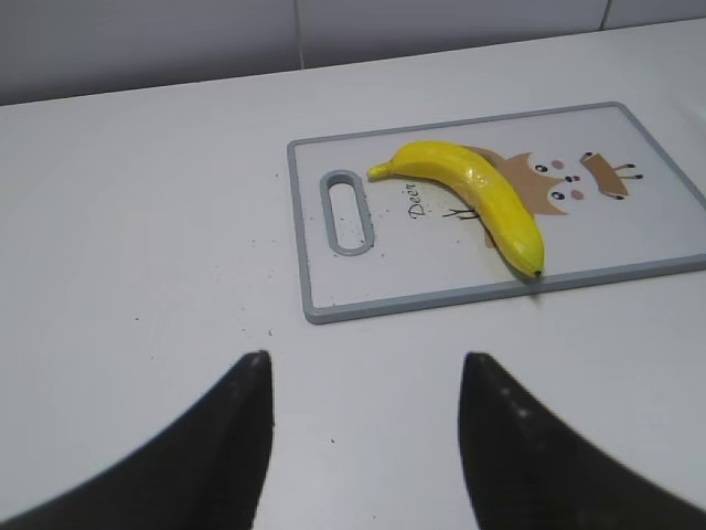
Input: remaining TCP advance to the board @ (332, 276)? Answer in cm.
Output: 31.1 centimeters.
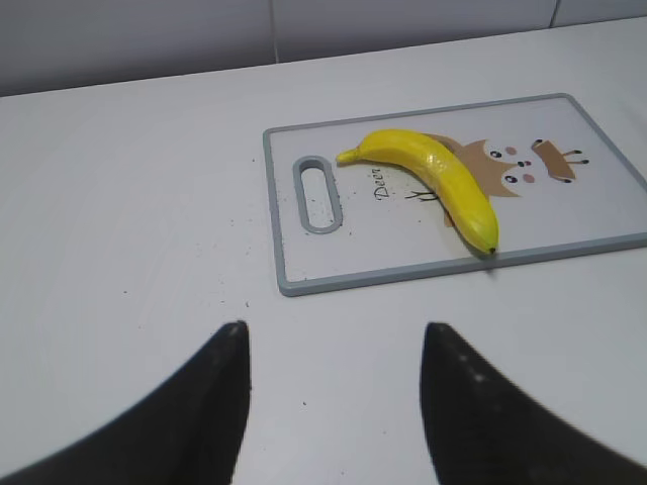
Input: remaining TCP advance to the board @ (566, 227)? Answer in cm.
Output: 32.9 centimeters.
